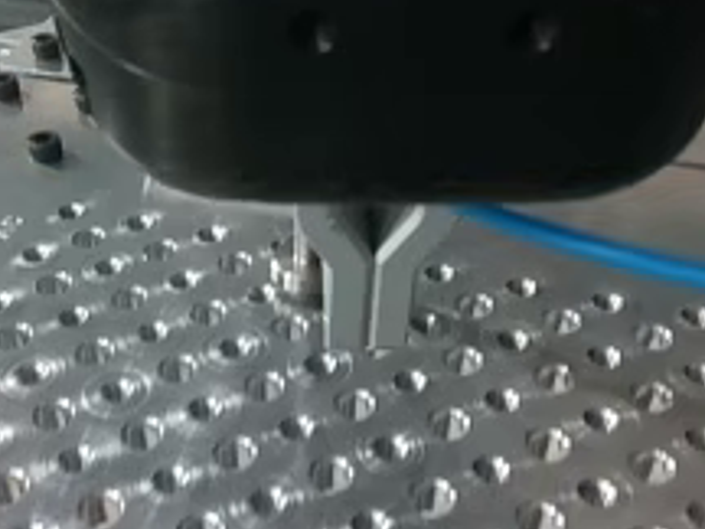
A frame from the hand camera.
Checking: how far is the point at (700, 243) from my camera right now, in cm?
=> 26.3 centimeters
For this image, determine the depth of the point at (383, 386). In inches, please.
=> 8.6 inches
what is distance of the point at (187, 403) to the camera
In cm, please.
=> 21.1 centimeters
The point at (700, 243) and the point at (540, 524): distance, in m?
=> 0.106 meters
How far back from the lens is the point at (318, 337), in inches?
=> 9.0 inches
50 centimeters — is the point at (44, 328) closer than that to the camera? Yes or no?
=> yes
